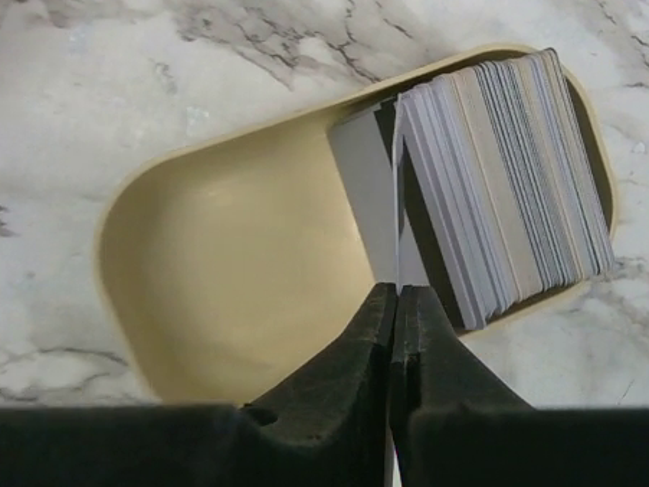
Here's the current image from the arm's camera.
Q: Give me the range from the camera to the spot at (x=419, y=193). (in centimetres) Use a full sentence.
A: The range from the camera to the spot at (x=419, y=193) is 21.8 centimeters.
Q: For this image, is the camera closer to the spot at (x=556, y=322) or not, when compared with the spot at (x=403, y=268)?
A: no
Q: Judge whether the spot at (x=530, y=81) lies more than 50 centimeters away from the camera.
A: no
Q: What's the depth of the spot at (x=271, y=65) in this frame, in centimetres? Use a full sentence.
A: The spot at (x=271, y=65) appears at a camera distance of 25.9 centimeters.
